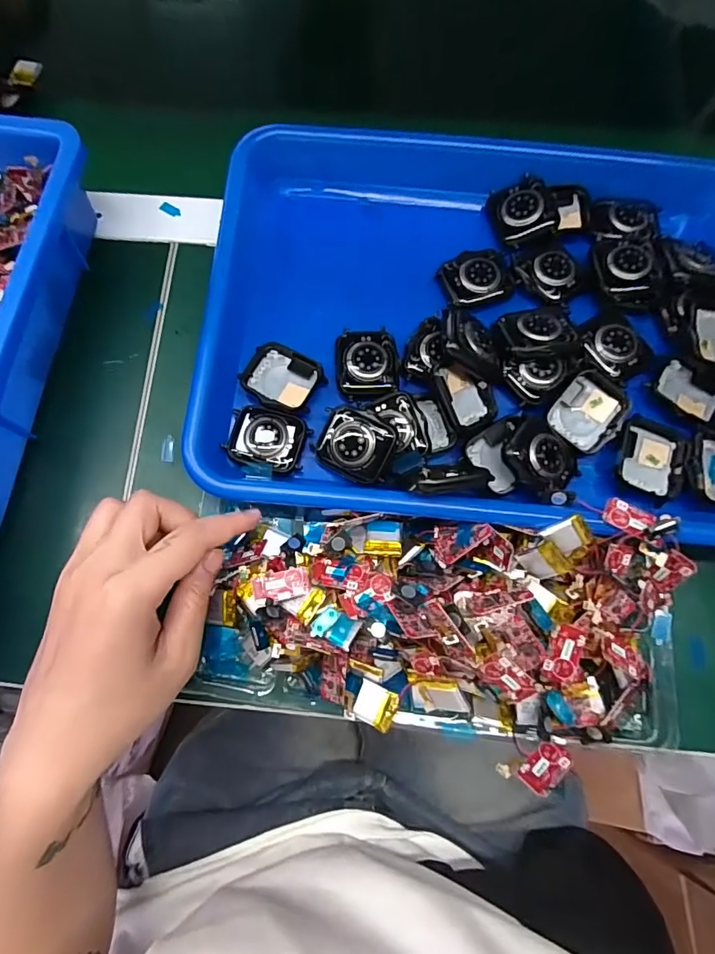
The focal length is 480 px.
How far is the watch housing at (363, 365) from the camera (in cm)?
28.1
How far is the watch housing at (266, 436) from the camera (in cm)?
27.1
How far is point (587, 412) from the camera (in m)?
0.272
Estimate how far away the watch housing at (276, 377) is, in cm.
28.3
